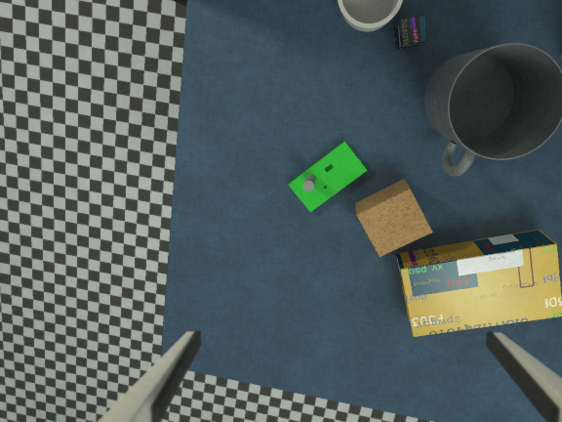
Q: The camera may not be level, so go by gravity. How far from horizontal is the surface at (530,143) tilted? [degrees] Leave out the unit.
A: 90
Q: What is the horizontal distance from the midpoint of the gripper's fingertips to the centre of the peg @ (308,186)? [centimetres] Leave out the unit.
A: 5
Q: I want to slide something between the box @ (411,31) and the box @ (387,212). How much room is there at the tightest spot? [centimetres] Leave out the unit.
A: 15
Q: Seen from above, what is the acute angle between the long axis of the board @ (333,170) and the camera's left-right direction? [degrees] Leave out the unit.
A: 40
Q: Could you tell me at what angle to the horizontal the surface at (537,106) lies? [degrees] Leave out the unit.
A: 90
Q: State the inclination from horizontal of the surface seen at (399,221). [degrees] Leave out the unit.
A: 0
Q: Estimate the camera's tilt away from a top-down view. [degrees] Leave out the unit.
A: 21
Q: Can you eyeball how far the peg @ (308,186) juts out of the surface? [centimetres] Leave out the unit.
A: 3
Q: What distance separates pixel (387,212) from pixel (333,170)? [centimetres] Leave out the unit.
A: 8
